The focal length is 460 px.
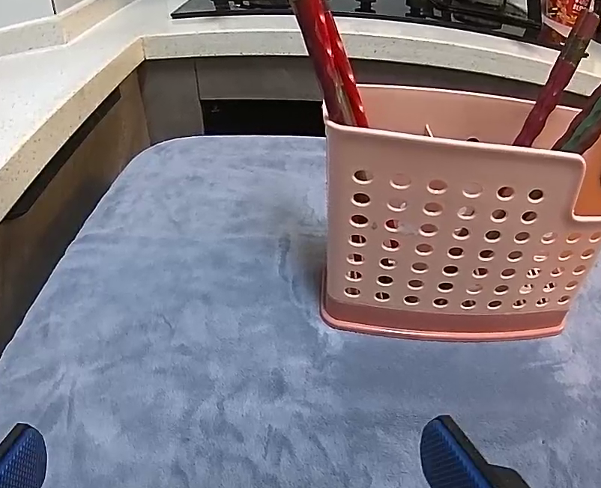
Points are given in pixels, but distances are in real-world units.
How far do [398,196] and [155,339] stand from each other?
0.590ft

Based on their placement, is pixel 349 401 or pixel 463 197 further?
pixel 349 401

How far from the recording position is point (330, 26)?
0.23m

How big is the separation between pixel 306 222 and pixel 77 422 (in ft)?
0.77

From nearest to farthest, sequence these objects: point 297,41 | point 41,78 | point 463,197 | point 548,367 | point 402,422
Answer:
point 463,197 < point 402,422 < point 548,367 < point 41,78 < point 297,41

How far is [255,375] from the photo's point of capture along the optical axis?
0.27 m

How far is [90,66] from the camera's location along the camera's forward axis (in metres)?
0.53

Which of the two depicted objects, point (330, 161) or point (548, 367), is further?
point (548, 367)

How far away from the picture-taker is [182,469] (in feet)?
0.73

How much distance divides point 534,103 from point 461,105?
0.05 m

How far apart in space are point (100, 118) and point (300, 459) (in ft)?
1.56

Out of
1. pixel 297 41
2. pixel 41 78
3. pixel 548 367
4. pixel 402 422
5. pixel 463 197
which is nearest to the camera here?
pixel 463 197

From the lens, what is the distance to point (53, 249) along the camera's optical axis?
18.05 inches

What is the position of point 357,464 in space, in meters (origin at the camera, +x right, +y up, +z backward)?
(0.034, -0.118, -0.229)

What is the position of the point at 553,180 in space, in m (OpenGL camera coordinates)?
(0.131, 0.035, -0.210)

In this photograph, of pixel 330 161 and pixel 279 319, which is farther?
pixel 279 319

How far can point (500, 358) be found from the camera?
28.1cm

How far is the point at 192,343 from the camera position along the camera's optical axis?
29.0 centimetres

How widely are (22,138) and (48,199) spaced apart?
0.08m

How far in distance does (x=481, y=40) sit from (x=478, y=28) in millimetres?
72

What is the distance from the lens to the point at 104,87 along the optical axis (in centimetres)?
53.0

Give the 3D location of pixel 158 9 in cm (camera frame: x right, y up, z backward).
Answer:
(-25.6, 46.3, -78.3)

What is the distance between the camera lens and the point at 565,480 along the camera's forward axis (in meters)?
0.21
